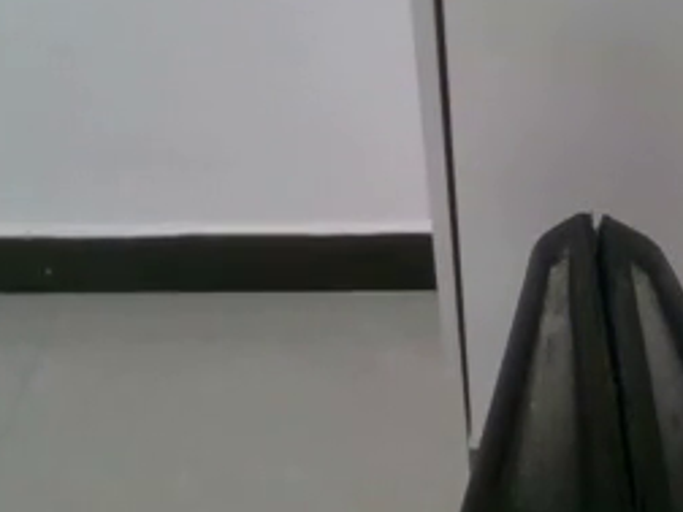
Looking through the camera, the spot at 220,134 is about 0.683 metres away.
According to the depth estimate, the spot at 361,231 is 0.727 metres from the camera.
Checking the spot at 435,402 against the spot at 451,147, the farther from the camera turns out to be the spot at 435,402.
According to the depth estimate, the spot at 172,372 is 0.742 metres from the camera.
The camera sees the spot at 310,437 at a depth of 0.685 metres.
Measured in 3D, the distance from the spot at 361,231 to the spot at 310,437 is 0.168 metres.
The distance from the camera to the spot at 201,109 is 0.670 metres.
